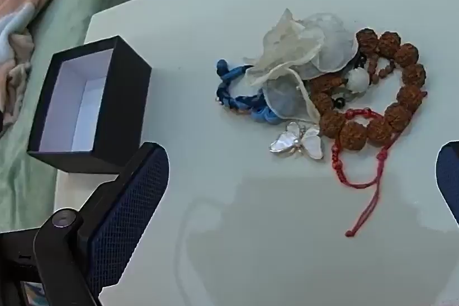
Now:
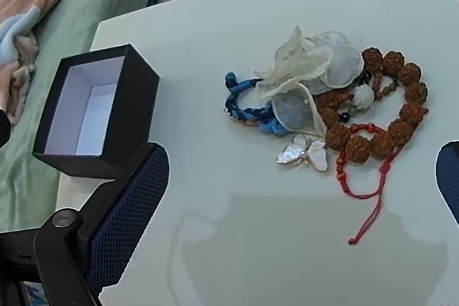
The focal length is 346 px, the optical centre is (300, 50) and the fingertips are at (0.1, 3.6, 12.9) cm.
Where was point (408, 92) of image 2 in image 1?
[405, 75]
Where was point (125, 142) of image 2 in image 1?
[118, 137]
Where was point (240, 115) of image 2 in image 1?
[231, 104]
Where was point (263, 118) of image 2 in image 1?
[255, 106]
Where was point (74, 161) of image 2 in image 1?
[70, 158]
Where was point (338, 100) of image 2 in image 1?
[332, 85]
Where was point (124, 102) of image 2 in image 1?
[114, 95]
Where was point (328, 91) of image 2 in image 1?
[321, 76]
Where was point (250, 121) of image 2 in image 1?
[241, 109]
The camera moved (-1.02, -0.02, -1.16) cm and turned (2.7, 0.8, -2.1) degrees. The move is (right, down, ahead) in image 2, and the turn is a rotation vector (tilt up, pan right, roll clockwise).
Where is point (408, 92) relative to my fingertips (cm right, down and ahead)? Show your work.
Same point in image 1: (405, 75)
Lens distortion: small
Without the rotation = (405, 75) rotated by (-2.7, -0.8, 2.1) degrees = (399, 95)
Shift in x = 399 − 408 = -9 px, too small to triangulate
Depth by eye ≈ 25.3 cm
Right of the camera ≈ 8.2 cm
Down from the camera ≈ 3.2 cm
Offset = (right, down, depth) − fingertips = (8.2, 3.2, 25.3) − (0.1, 3.6, 12.9) = (8.1, -0.4, 12.4) cm
Between the fingers? no
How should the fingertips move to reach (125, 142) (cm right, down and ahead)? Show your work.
Same point in image 1: (118, 137)
Lens distortion: too large to triangulate
Depth by eye ≈ 26.0 cm
Right of the camera ≈ -14.9 cm
Down from the camera ≈ 7.8 cm
Offset = (right, down, depth) − fingertips = (-14.9, 7.8, 26.0) − (0.1, 3.6, 12.9) = (-15.0, 4.2, 13.1) cm
Between the fingers? no
